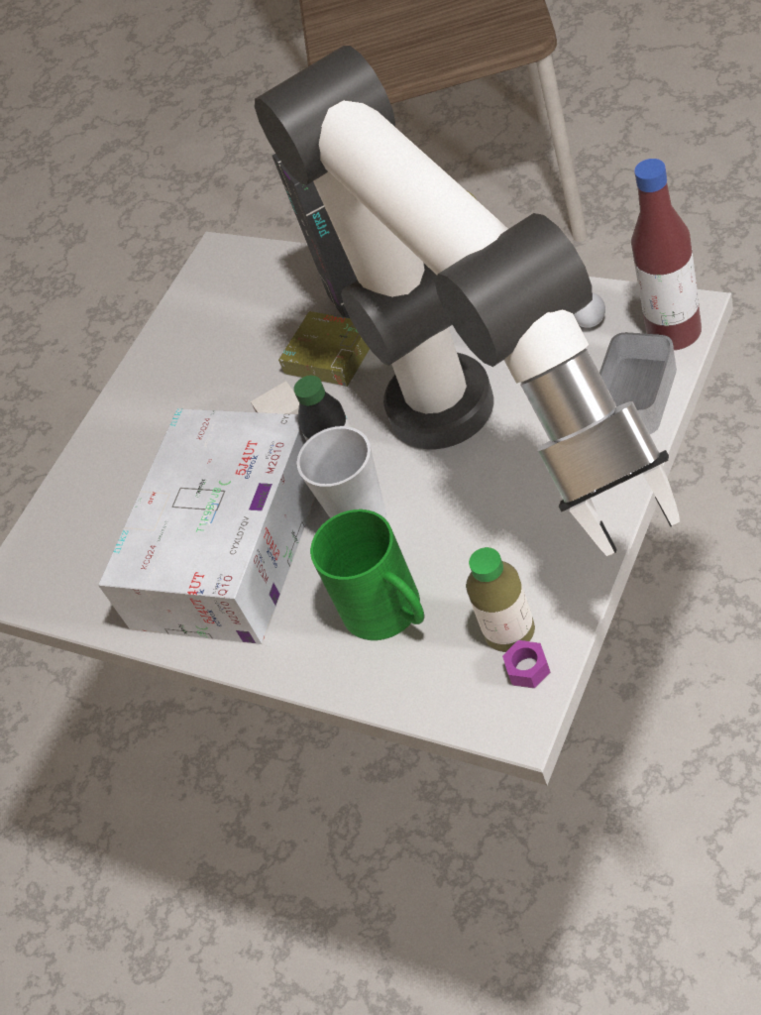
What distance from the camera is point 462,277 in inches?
47.18

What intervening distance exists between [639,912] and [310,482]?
92.4cm

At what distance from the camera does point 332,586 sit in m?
1.412

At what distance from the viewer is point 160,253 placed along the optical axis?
3.198 metres

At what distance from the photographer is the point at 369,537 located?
1.471m

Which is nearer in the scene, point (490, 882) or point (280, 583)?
point (280, 583)

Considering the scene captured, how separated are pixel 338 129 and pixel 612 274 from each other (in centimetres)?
156.8

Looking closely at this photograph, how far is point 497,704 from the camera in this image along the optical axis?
54.91 inches

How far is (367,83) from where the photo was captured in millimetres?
1333

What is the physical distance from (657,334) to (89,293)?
185.5 centimetres

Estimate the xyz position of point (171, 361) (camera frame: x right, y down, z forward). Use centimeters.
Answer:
(-25.5, -17.9, 180.3)

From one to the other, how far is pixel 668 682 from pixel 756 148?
1.220 metres

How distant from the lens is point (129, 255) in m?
3.222

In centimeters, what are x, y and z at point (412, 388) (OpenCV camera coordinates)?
(3.4, -12.7, 156.6)

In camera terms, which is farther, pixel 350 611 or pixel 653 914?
pixel 653 914

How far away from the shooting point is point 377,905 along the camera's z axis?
2.154 metres
